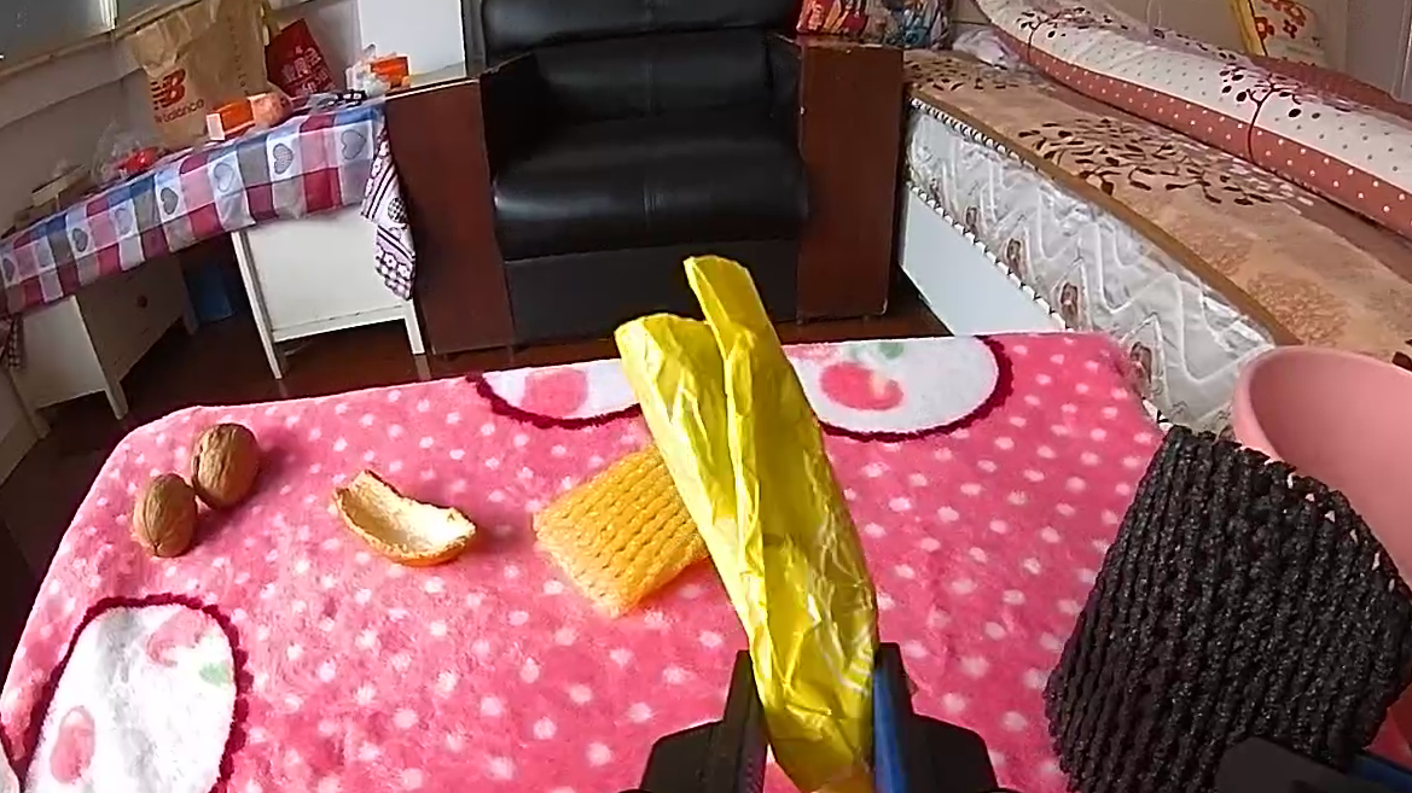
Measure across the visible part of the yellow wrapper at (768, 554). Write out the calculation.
True size ≈ 2.3 cm
Edge pixels: (720, 573), (851, 522)
Size in pixels = √((851 - 720)² + (573 - 522)²) = 141 px
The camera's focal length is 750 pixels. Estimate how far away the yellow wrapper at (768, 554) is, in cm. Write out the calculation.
Depth = focal length · true size / size in pixels = 750 · 2.3 / 141 = 12.2 cm
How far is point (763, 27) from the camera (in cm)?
146.1
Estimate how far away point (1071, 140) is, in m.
0.81
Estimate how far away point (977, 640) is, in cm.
22.3
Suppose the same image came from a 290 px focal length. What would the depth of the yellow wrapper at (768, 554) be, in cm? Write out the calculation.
Depth = focal length · true size / size in pixels = 290 · 2.3 / 141 = 4.7 cm
